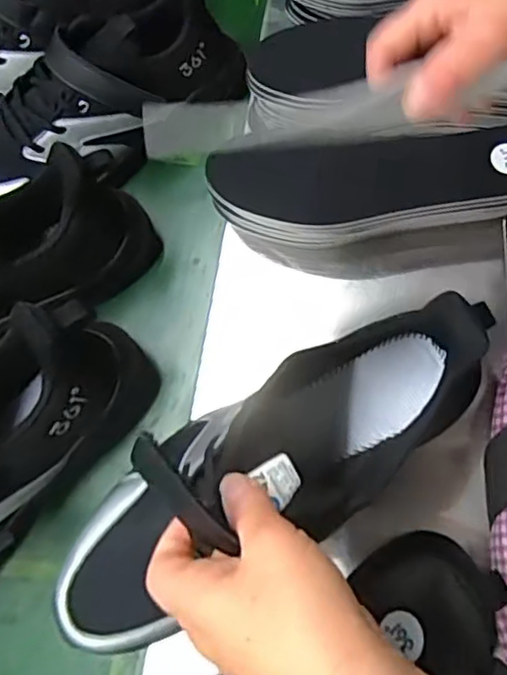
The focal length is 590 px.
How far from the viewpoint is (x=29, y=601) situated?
1.617 ft

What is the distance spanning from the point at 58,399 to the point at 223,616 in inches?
8.33

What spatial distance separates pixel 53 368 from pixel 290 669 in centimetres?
24.5

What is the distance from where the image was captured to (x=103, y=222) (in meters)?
0.474

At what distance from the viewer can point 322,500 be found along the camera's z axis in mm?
329

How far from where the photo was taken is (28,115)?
1.630 feet

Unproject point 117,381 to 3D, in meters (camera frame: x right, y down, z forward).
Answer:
(-0.087, 0.020, 0.455)

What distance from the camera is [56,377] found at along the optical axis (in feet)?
1.404

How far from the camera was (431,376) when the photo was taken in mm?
419

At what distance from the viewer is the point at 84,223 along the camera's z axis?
0.454 m

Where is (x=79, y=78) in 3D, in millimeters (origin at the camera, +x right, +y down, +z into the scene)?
(-132, -204, 454)

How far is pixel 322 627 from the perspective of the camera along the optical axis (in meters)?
0.249

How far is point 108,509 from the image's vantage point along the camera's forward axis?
0.422 metres

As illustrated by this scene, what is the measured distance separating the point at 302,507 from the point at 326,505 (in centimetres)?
1.2

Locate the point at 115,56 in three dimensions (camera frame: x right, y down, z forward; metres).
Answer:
(-0.110, -0.231, 0.467)
